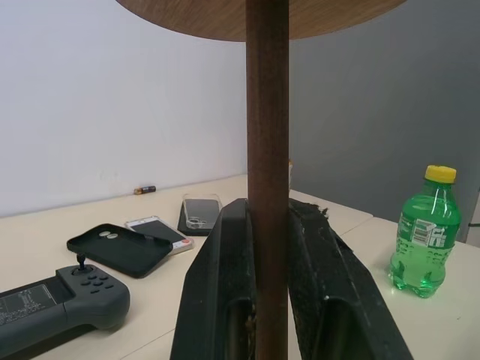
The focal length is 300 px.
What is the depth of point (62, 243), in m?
0.44
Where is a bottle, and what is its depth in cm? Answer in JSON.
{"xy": [429, 224], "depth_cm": 33.9}
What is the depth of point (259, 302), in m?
0.09
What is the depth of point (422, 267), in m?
0.35
